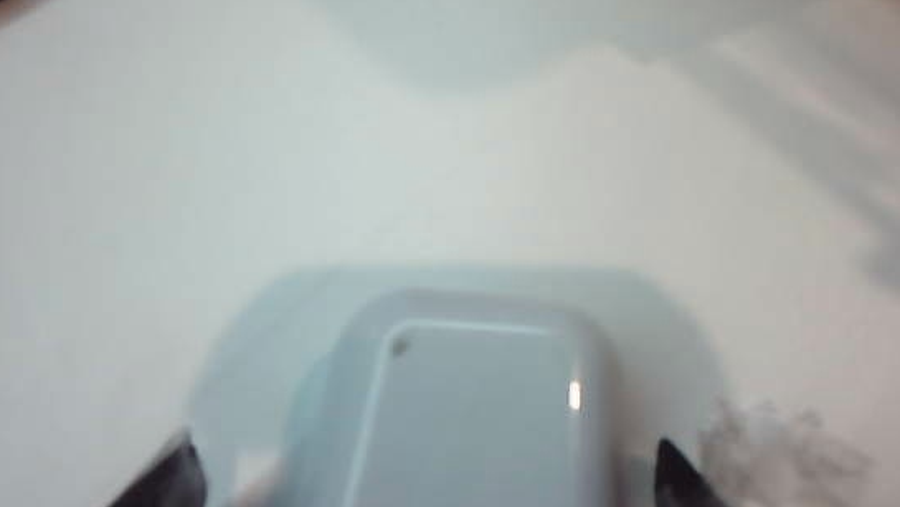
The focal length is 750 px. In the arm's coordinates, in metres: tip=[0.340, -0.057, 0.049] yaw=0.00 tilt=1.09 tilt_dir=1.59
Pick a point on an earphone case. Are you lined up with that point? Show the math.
Earphone case: pixel (461, 440)
Where the gripper would land if lowered vertically: (427, 471)
Gap right in the picture ≈ 0.004 m
Gap up in the picture ≈ 0.003 m
Picture right, in the arm's axes = (cos(yaw), sin(yaw)) = (cos(0.00), sin(0.00)) = (1.000, 0.000)
Picture up, in the arm's axes = (-sin(yaw), cos(yaw)) = (0.000, 1.000)
Move = gap right × picture right + gap up × picture up = 0.004 × (1.000, 0.000) + 0.003 × (0.000, 1.000) = (0.004, 0.003) m
New position = tip + move = (0.340, -0.057) + (0.004, 0.003) = (0.344, -0.054) m
Distance to move = √(0.004² + 0.003²) = 0.005 m
Lined up (within 0.02 m)? 0.005 < 0.02, so yes
